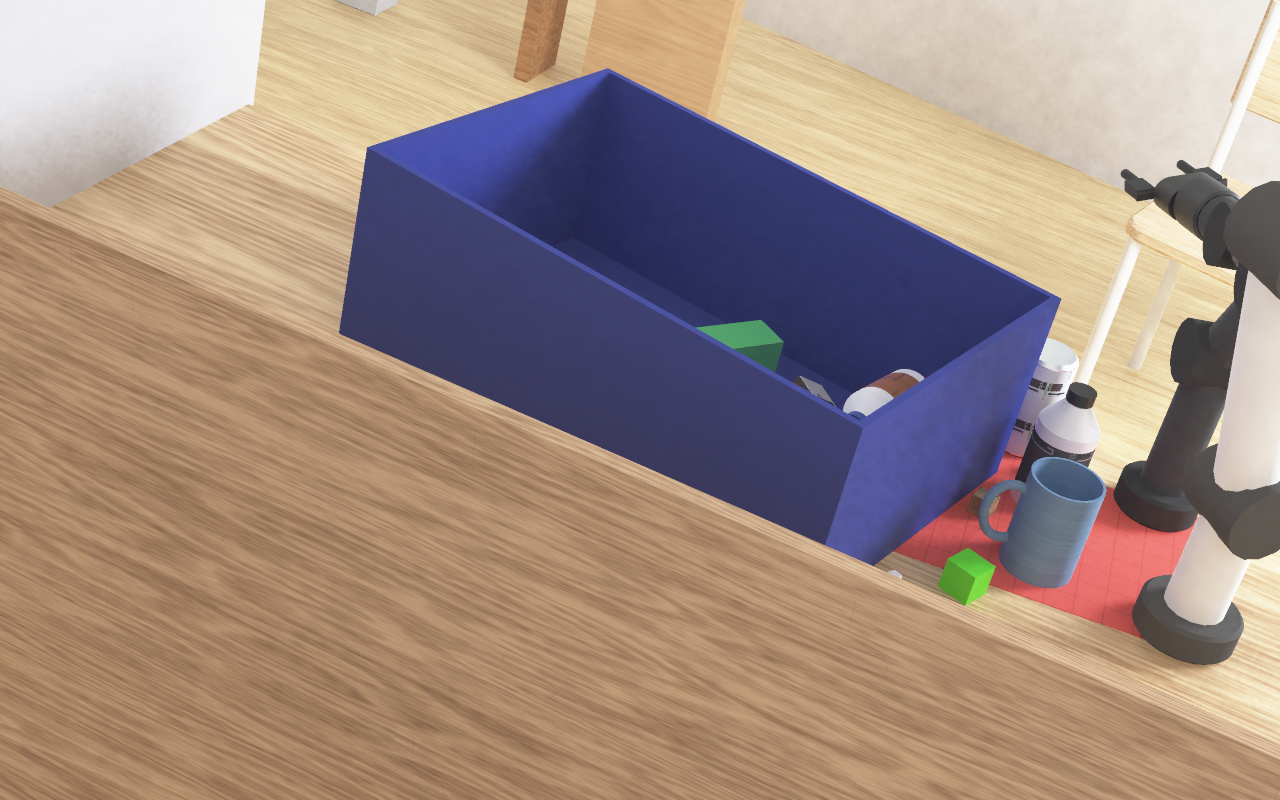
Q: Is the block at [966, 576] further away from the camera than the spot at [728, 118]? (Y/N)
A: N
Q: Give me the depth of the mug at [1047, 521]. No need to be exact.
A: 6 feet
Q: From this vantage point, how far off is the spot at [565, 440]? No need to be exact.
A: 5 feet
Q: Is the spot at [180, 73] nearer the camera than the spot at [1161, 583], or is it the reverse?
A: The spot at [1161, 583]
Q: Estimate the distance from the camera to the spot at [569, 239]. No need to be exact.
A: 8 feet
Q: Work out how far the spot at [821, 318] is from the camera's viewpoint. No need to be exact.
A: 7 feet
